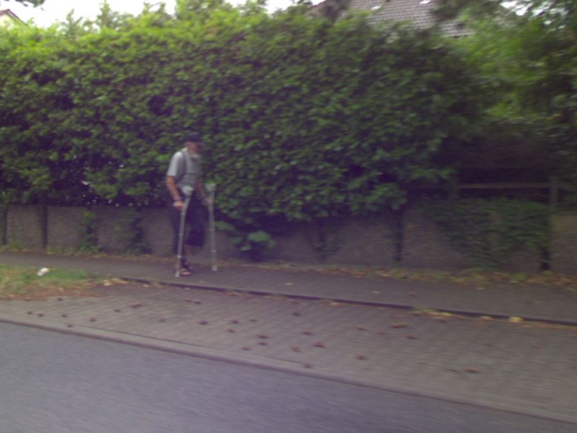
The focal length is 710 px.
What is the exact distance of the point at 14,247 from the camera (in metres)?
11.2

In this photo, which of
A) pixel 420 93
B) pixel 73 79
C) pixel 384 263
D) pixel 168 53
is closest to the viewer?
pixel 420 93

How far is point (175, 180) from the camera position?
8374mm

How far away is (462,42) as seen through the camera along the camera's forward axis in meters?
8.26

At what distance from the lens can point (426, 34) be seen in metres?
8.26

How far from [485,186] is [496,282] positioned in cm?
157

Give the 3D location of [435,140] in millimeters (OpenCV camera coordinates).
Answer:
(1616, -839, 8245)

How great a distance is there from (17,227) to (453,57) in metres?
7.52

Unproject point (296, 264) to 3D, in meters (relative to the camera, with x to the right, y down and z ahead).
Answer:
(0.07, 0.57, 8.99)

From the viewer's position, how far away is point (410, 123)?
27.1ft

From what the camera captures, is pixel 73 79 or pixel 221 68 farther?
pixel 73 79

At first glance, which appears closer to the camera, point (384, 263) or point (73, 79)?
point (384, 263)

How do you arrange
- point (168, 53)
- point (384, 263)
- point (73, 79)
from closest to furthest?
1. point (384, 263)
2. point (168, 53)
3. point (73, 79)

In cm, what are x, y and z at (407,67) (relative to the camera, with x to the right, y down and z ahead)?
(134, -167, 833)

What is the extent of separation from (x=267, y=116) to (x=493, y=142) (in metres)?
2.66

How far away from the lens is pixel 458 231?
841 cm

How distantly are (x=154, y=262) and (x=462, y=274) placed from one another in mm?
3868

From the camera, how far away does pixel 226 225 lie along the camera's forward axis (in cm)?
912

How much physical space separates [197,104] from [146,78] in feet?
3.27

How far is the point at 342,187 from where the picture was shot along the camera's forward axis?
875 centimetres

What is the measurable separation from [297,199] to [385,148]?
1277mm

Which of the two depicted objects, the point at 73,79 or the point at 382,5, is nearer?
the point at 382,5

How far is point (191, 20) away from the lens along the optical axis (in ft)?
30.9
